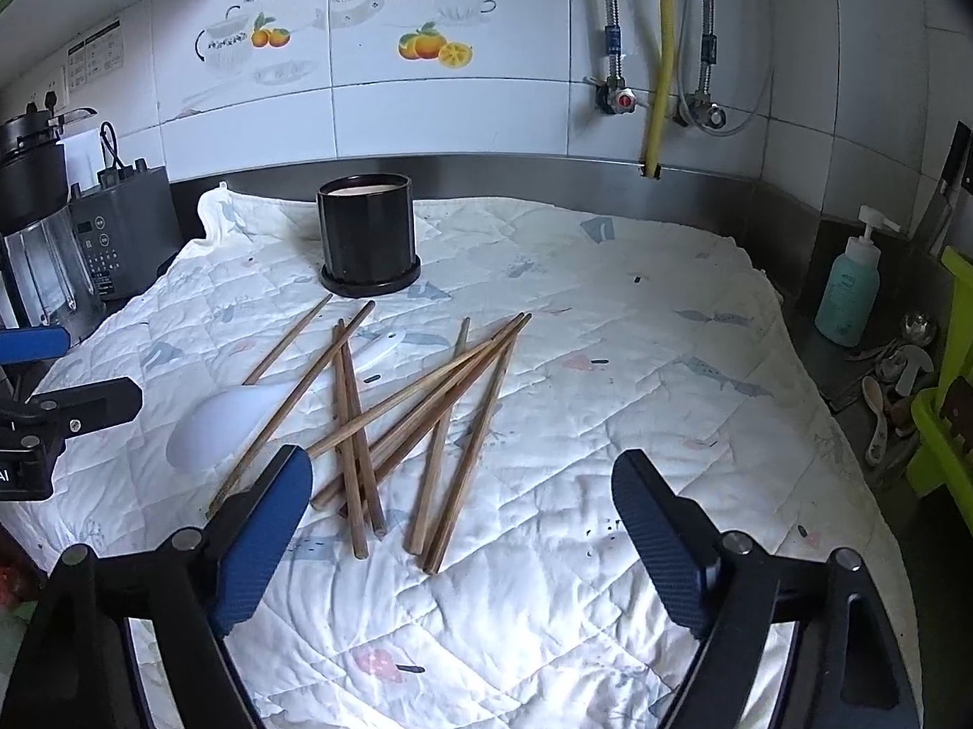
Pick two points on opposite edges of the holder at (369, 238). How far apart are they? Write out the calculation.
True span ≈ 9.8 cm
Opposite edges: (321, 241), (414, 230)
Span in pixels = √((414 - 321)² + (241 - 230)²) = 94 px
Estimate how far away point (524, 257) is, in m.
0.515
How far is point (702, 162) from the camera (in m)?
0.534
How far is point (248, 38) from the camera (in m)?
0.473
